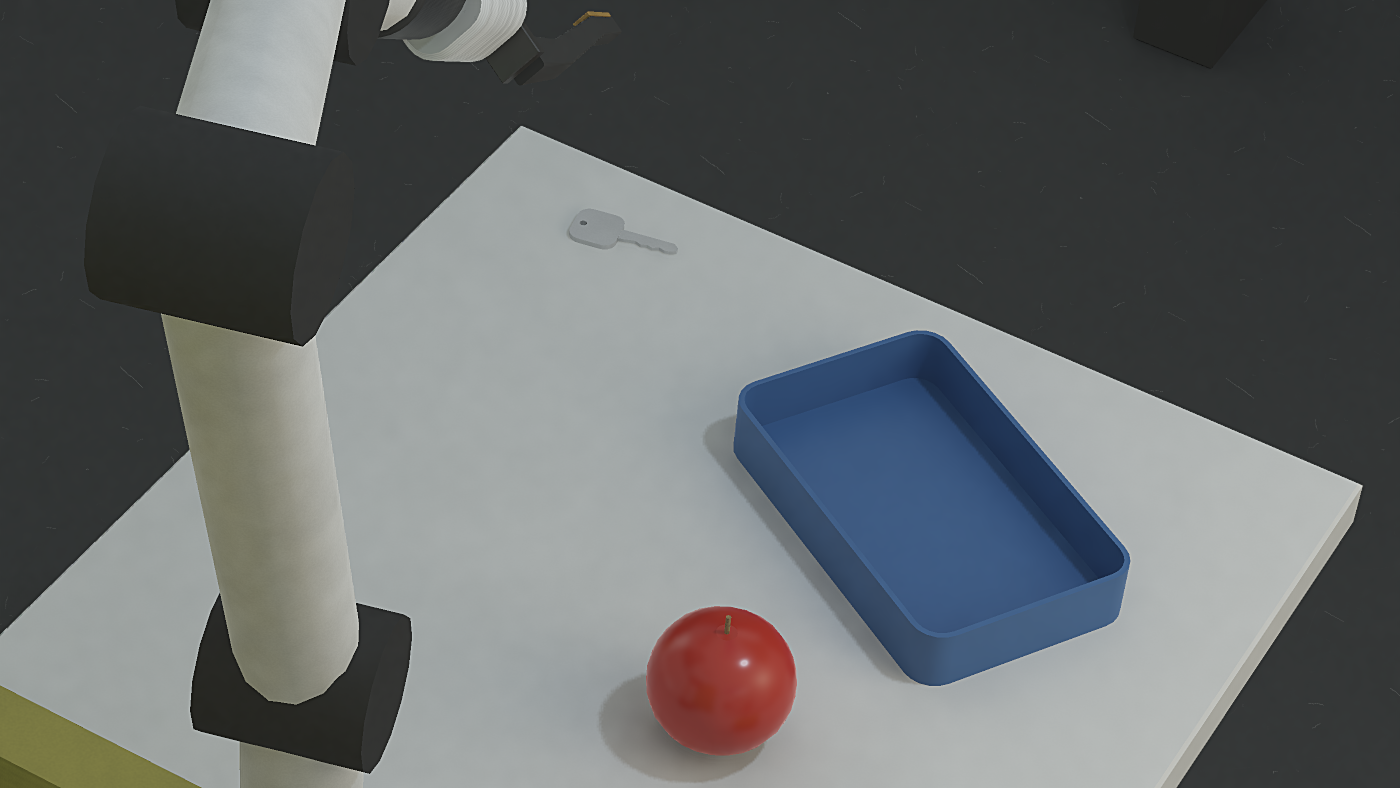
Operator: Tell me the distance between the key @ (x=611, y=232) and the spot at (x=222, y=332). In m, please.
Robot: It's about 0.79 metres.
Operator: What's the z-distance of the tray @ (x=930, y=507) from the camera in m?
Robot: The camera is 1.97 metres from the tray @ (x=930, y=507).
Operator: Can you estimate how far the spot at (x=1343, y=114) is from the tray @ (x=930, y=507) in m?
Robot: My estimate is 1.36 metres.
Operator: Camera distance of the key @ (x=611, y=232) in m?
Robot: Close to 2.11 metres.
